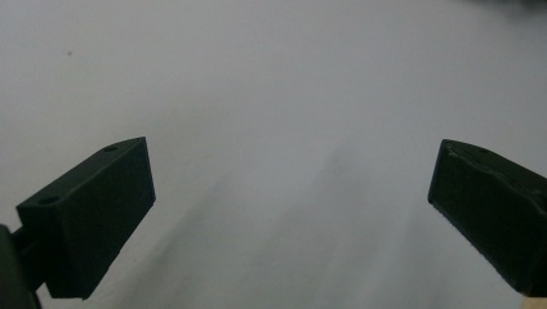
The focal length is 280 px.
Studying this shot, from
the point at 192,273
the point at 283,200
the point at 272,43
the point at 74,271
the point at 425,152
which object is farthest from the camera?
the point at 272,43

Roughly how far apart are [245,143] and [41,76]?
121mm

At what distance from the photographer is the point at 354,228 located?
12.6 cm

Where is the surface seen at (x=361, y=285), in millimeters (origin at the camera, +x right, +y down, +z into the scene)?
(36, 53, 114)

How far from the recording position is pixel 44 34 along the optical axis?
0.17 metres

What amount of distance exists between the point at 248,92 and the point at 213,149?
0.143ft

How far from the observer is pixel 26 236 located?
2.19 inches

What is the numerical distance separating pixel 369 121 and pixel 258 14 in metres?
0.11

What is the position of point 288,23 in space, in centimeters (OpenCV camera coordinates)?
(1.0, -9.4, 20.0)

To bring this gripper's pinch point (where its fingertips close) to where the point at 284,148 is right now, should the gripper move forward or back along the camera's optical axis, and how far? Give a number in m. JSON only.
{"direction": "forward", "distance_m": 0.034}

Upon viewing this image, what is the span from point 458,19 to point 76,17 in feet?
0.93

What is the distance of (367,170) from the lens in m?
0.14

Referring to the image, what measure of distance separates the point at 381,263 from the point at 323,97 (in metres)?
0.10

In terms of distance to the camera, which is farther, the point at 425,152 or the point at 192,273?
the point at 425,152

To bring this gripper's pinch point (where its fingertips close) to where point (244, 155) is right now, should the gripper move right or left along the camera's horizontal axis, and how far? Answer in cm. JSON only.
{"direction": "left", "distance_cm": 2.5}

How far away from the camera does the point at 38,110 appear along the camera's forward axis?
14.3 cm

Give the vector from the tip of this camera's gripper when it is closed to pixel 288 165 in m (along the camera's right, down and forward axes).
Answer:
(-0.003, 0.003, 0.029)

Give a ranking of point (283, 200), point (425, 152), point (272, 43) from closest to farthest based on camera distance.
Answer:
point (283, 200) < point (425, 152) < point (272, 43)

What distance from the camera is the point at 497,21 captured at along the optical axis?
0.758 ft

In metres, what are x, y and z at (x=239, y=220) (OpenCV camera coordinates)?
(-0.015, 0.029, 0.123)

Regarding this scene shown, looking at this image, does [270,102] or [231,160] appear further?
[270,102]

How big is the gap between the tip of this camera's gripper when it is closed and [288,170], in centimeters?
2.8

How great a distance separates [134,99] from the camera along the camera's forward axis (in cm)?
15.2

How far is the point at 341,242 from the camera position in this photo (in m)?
0.12

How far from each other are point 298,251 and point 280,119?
0.07 metres

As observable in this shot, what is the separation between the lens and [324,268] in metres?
0.12
